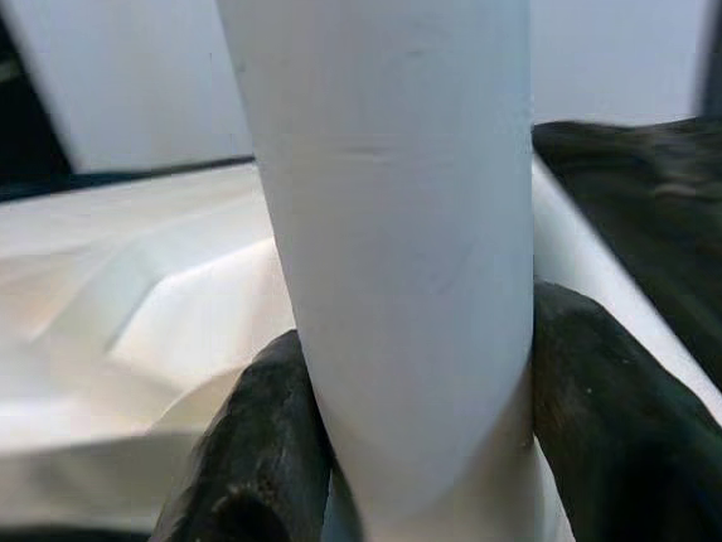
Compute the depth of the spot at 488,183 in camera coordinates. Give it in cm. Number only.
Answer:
6.0
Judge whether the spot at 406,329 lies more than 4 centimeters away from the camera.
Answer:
Yes.
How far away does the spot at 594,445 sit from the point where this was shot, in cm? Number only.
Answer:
6.0
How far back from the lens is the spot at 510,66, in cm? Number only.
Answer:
5.8
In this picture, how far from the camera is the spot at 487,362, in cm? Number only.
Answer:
6.7
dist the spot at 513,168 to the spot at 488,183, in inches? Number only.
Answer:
0.2
